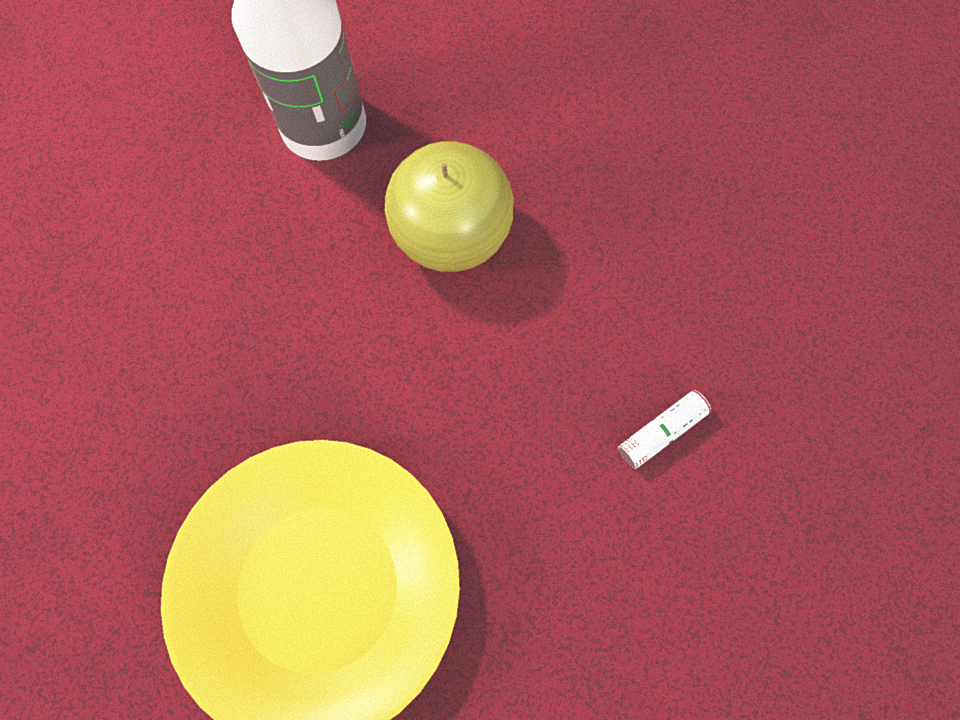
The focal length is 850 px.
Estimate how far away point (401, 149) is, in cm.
50.1
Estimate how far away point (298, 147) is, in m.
0.49
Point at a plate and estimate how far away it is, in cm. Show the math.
Pixel: (310, 588)
Edges: (163, 580), (458, 580)
Apparent span = 458 - 163 = 295 px
Real span ≈ 14.1 cm
Depth = focal length · real span / apparent span = 850 · 14.1 / 295 = 40.6 cm
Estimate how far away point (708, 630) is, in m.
0.41
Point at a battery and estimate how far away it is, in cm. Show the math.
Pixel: (664, 429)
Edges: (625, 458), (704, 399)
Apparent span = √((704 - 625)² + (458 - 399)²) = 99 px
Real span ≈ 5.2 cm
Depth = focal length · real span / apparent span = 850 · 5.2 / 99 = 44.6 cm
